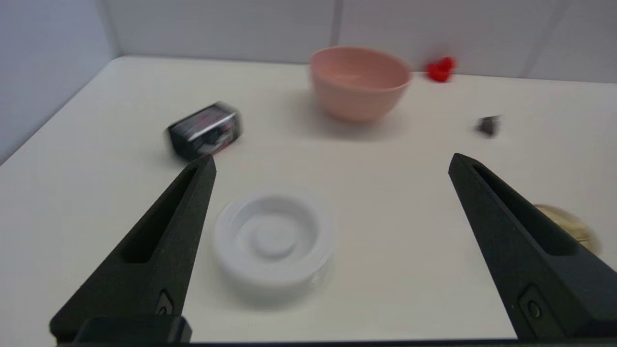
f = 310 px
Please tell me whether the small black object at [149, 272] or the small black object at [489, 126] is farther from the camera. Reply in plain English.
The small black object at [489, 126] is the farther one.
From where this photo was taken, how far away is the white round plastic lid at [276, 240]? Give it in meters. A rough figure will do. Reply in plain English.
It's 0.28 meters away.
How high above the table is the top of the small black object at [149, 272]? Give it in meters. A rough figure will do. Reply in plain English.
It reaches 0.19 meters.
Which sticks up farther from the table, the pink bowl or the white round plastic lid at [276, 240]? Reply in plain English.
The pink bowl is taller.
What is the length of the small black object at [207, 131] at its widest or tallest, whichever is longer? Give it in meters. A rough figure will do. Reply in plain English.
About 0.09 meters.
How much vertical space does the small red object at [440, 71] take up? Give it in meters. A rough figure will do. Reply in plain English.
Its top is 0.04 meters up.
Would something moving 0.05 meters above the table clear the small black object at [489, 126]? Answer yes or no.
Yes.
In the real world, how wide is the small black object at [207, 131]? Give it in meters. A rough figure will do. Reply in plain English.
I'd estimate 0.05 meters.
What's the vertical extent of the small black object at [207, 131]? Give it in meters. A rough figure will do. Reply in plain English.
It stands 0.04 meters high.
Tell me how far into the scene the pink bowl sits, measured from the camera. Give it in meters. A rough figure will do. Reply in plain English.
Close to 0.51 meters.
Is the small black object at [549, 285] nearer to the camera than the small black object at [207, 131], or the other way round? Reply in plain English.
Should be the small black object at [549, 285].
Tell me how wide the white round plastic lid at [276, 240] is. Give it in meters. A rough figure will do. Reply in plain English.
Close to 0.10 meters.
